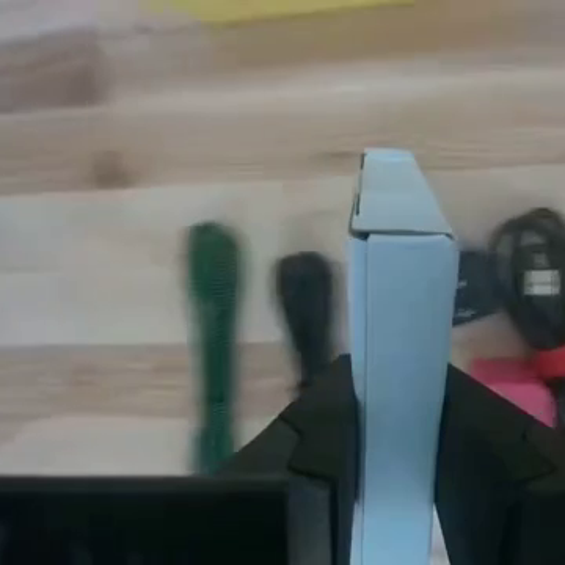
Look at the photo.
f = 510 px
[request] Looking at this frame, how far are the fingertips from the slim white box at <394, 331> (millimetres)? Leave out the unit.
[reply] 34
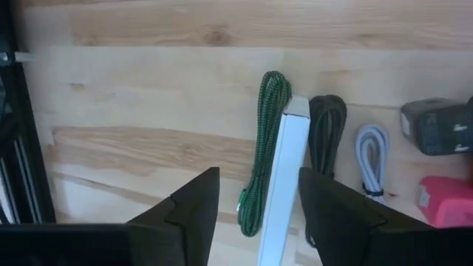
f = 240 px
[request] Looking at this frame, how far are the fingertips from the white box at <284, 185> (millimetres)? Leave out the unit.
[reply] 48
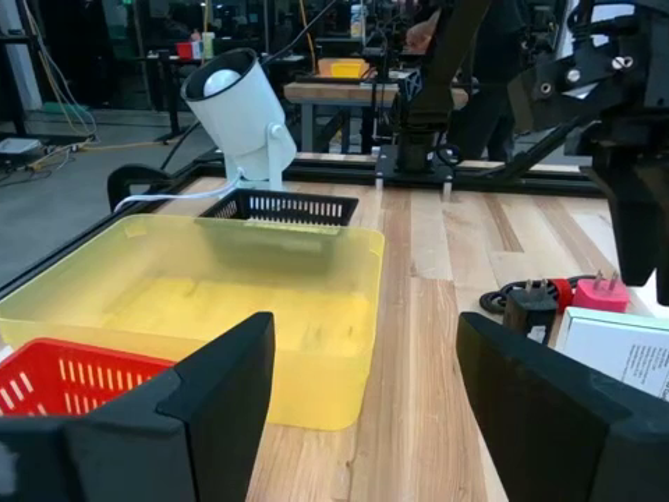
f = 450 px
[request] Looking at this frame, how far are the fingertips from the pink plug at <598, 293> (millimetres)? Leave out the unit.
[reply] 344
